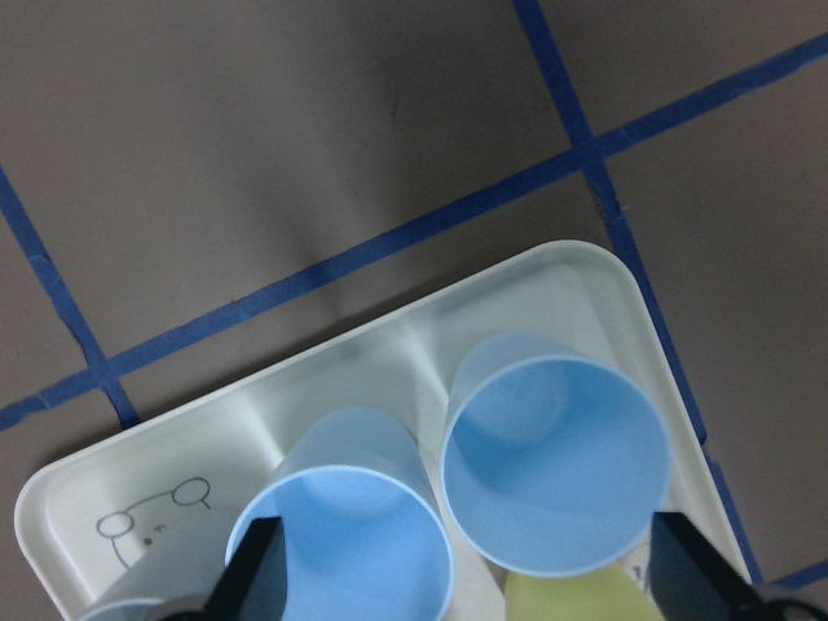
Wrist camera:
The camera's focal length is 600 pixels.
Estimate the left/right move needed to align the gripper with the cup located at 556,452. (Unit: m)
right: 0.047 meters
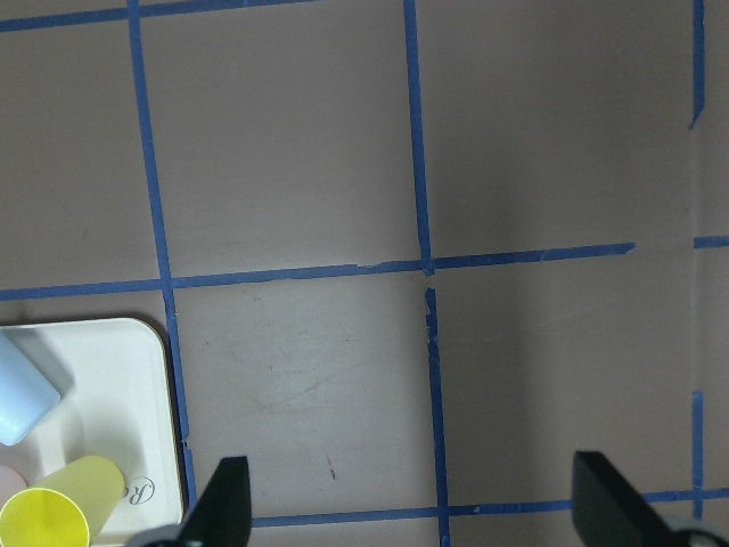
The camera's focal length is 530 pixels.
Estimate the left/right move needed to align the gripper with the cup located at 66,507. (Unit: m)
left: 0.285 meters
